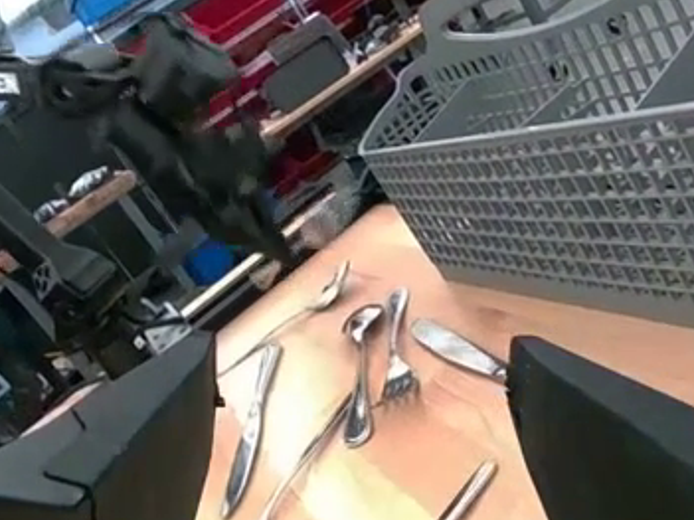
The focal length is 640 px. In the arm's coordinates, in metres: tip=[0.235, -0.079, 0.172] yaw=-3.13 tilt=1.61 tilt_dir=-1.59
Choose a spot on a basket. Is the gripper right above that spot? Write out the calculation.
Basket: pixel (635, 155)
Spot straight below the gripper: below the image
Gap right in the image ≈ 0.114 m
Gap up in the image ≈ 0.193 m
Image right, in the arm's axes = (cos(yaw), sin(yaw)) = (cos(-3.13), sin(-3.13)) = (-1.000, -0.012)
Image up, in the arm's axes = (-sin(yaw), cos(yaw)) = (0.012, -1.000)
Move = gap right * image right + gap up * image up = 0.114 * (-1.000, -0.012) + 0.193 * (0.012, -1.000) = (-0.112, -0.194) m
New position = tip + move = (0.235, -0.079) + (-0.112, -0.194) = (0.123, -0.273) m
Length of the move = sqrt((-0.112)^2 + (-0.194)^2) = 0.224 m
Lined up (within 0.02 m)? 0.224 >= 0.02, so no
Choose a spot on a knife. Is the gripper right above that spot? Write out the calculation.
Knife: pixel (250, 441)
Spot straight below the gripper: below the image
Gap right in the image ≈ -0.187 m
Gap up in the image ≈ 0.327 m
Image right, in the arm's axes = (cos(yaw), sin(yaw)) = (cos(-3.13), sin(-3.13)) = (-1.000, -0.012)
Image up, in the arm's axes = (-sin(yaw), cos(yaw)) = (0.012, -1.000)
Move = gap right * image right + gap up * image up = -0.187 * (-1.000, -0.012) + 0.327 * (0.012, -1.000) = (0.191, -0.325) m
New position = tip + move = (0.235, -0.079) + (0.191, -0.325) = (0.426, -0.404) m
Length of the move = sqrt(0.191^2 + (-0.325)^2) = 0.377 m
Lined up (within 0.02 m)? 0.377 >= 0.02, so no
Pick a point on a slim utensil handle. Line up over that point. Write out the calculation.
Slim utensil handle: pixel (455, 511)
Spot straight below the gripper: below the image
Gap right in the image ≈ -0.048 m
Gap up in the image ≈ 0.165 m
Image right, in the arm's axes = (cos(yaw), sin(yaw)) = (cos(-3.13), sin(-3.13)) = (-1.000, -0.012)
Image up, in the arm's axes = (-sin(yaw), cos(yaw)) = (0.012, -1.000)
Move = gap right * image right + gap up * image up = -0.048 * (-1.000, -0.012) + 0.165 * (0.012, -1.000) = (0.050, -0.164) m
New position = tip + move = (0.235, -0.079) + (0.050, -0.164) = (0.285, -0.243) m
Length of the move = sqrt(0.050^2 + (-0.164)^2) = 0.171 m
Already lined up (within 0.02 m)? 0.171 >= 0.02, so no
